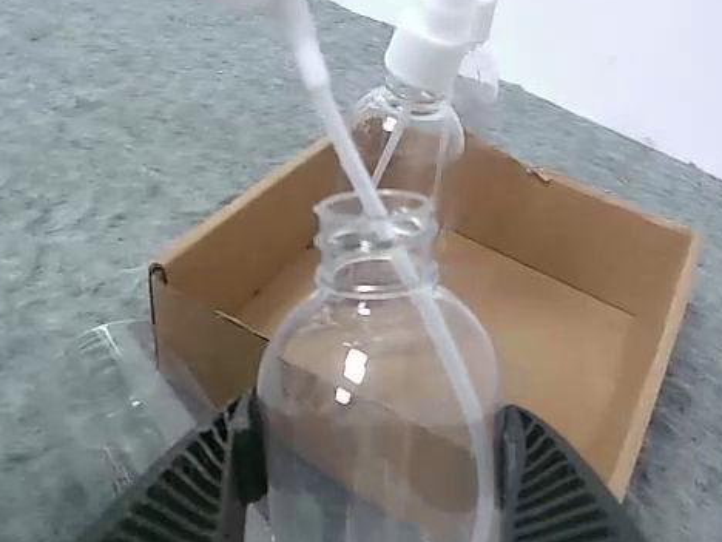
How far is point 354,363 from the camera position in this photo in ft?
0.392

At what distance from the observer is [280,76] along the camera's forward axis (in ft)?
1.545

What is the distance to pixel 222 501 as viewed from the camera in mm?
103

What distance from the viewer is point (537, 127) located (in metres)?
0.474

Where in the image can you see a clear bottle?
(374, 369)

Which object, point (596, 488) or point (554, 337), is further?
point (554, 337)

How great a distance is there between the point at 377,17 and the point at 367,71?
6.9 centimetres

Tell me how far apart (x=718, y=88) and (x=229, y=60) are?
313mm

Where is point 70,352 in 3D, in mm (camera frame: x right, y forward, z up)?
(-114, 275, -32)

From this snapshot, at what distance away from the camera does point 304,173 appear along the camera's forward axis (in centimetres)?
31.3

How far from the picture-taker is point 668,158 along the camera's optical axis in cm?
46.8

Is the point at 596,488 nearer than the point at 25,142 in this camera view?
Yes

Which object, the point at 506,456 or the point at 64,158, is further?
the point at 64,158

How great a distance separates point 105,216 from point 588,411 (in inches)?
9.35

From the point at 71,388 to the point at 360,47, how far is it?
1.160ft

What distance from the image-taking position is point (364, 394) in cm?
11.8

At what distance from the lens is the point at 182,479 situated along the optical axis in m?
0.105

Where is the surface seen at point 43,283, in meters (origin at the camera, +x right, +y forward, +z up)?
(-0.135, 0.298, -0.005)
